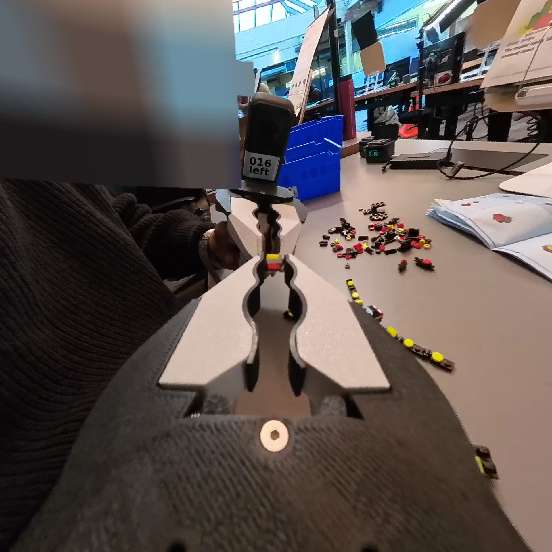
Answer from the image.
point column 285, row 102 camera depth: 22 cm
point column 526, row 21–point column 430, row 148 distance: 39 cm
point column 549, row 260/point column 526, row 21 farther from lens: point column 526, row 21
